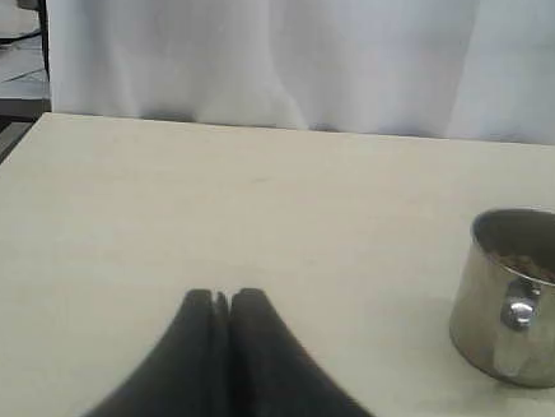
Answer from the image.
Operator: At what distance from the camera does pixel x=346, y=351 appear? A rough figure will do.
Robot: Around 16 in.
Operator: Can you tell how far pixel x=442, y=102 is from the camera? A rough figure will do.
Robot: Around 27 in.
Operator: Say the depth of pixel x=12, y=219. A rough figure will do.
Robot: Around 20 in.
Operator: the depth at pixel x=547, y=307? A rough figure will do.
Robot: Around 14 in.
Operator: what is distance between pixel x=346, y=351 and pixel x=37, y=103
A rough figure will do.
Robot: Around 21 in.
Operator: How far does pixel x=37, y=103 lie from the point of view of this shot? A rough figure will do.
Robot: Around 29 in.
Operator: What's the camera depth reading for pixel x=489, y=50? A rough figure will do.
Robot: Around 26 in.
